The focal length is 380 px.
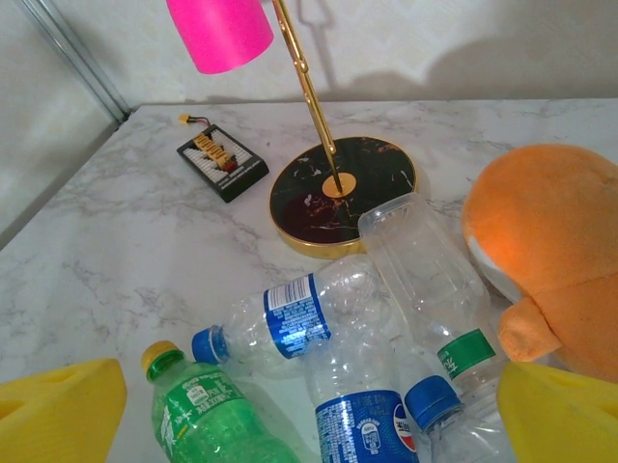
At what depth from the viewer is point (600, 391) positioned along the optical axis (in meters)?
0.074

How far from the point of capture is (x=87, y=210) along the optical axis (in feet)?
1.746

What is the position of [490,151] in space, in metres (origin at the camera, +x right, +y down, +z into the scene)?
(0.184, -0.084, 0.383)

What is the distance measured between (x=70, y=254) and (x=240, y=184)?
0.243 meters

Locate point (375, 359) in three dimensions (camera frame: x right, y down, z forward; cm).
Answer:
(4.3, 8.1, 24.6)

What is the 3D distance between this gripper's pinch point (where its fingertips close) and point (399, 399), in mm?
159

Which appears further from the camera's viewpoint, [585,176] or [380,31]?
[380,31]

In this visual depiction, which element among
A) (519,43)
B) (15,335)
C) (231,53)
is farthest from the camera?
(15,335)

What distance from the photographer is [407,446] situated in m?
0.209

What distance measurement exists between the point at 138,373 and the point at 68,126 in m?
0.528

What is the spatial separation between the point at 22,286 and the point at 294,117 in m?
0.411

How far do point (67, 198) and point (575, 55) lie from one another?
67.3 centimetres

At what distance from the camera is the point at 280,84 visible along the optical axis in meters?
0.547

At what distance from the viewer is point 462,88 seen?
1.469ft

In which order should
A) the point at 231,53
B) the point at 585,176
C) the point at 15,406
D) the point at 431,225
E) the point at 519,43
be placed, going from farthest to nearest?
the point at 519,43 > the point at 231,53 > the point at 431,225 > the point at 585,176 > the point at 15,406

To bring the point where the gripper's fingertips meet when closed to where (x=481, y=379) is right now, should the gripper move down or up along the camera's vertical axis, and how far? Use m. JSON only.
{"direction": "down", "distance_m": 0.050}

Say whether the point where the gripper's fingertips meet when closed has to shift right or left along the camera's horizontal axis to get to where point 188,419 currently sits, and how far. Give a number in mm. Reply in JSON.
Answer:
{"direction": "left", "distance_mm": 76}

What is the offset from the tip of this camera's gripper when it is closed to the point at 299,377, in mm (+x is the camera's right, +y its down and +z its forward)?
(-8, 76, 205)

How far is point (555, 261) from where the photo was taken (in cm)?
22.1

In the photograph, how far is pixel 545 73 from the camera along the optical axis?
0.399 meters

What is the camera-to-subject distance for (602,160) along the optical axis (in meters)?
0.242

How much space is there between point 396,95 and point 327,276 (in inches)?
12.26

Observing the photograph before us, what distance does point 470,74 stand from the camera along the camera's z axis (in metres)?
0.432

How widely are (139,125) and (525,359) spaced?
0.652 m

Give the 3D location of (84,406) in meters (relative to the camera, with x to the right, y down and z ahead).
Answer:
(-0.047, 0.036, 0.079)

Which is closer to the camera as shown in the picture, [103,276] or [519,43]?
[519,43]

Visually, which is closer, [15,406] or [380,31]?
[15,406]
